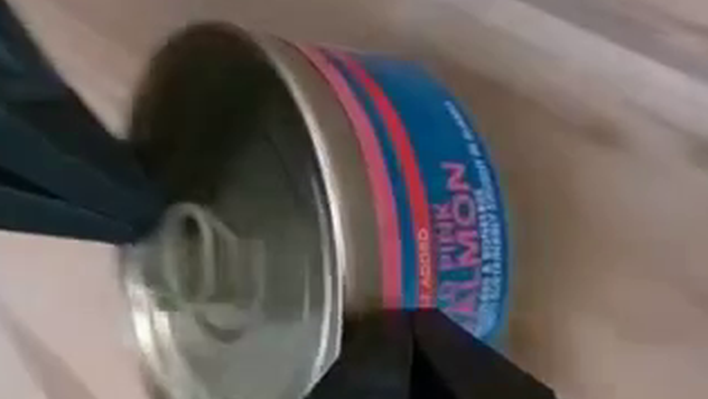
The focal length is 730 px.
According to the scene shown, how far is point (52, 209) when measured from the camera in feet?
0.509

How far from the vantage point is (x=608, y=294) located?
0.144 m

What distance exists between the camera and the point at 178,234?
0.473 feet

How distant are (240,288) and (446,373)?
58mm

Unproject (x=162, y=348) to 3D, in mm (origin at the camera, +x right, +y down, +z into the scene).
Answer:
(-40, 31, 149)

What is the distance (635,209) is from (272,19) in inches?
4.17

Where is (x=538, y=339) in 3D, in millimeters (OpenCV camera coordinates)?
(39, 30, 154)

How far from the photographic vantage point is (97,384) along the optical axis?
27.1 centimetres

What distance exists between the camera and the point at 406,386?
0.258 ft

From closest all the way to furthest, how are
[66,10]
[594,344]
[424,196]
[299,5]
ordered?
[424,196], [594,344], [299,5], [66,10]

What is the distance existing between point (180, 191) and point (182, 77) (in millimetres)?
23

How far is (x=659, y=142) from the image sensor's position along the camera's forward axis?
0.442 feet

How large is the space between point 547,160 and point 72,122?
0.099 metres

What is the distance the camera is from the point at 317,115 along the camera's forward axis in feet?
0.384

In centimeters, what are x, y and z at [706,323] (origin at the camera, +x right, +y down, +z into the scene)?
(6.4, 2.3, 13.3)

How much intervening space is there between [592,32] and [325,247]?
0.069 metres

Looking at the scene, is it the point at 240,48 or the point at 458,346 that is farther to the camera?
the point at 240,48

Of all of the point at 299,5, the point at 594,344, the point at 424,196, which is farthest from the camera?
the point at 299,5

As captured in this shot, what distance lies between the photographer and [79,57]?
0.841 feet

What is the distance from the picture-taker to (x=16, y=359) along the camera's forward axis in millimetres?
313

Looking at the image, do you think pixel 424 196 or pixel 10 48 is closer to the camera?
pixel 424 196

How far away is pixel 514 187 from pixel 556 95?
0.069 feet
